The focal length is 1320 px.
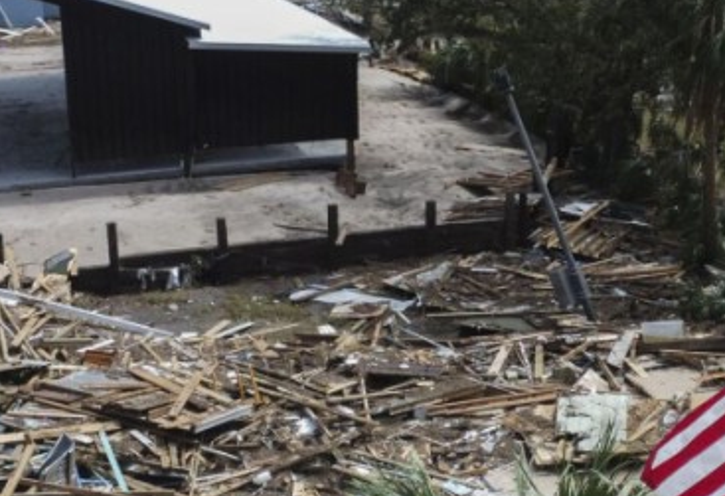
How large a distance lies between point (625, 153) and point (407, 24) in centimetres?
609

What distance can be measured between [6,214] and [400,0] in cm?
1106

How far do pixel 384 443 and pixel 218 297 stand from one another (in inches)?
293

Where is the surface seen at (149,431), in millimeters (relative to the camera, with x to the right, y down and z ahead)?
(-2527, 2183, 15722)

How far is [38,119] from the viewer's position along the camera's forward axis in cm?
3381

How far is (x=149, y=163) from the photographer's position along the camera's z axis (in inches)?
1181

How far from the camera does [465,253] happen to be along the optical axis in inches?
1005

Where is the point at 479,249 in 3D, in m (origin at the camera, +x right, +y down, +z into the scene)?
(2.29, 0.04, 25.75)

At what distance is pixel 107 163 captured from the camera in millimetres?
29580

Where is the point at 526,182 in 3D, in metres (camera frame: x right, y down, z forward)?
(3.61, -1.43, 28.85)

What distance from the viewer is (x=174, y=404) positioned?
634 inches

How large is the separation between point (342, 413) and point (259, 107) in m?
14.4

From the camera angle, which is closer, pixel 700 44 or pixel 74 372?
pixel 74 372

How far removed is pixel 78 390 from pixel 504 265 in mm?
9884

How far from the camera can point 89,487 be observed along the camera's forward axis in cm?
1418

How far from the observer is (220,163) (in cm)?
3030

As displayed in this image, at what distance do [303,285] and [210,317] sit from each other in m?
2.25

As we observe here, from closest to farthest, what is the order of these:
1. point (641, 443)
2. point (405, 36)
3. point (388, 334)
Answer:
point (641, 443) → point (388, 334) → point (405, 36)

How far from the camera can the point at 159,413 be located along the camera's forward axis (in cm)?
1589

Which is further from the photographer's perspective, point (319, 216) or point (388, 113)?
point (388, 113)

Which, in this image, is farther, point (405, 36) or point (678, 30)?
point (405, 36)

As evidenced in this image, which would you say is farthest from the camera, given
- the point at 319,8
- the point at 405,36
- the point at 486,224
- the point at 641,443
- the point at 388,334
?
the point at 319,8

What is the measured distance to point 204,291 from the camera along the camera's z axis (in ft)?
75.2
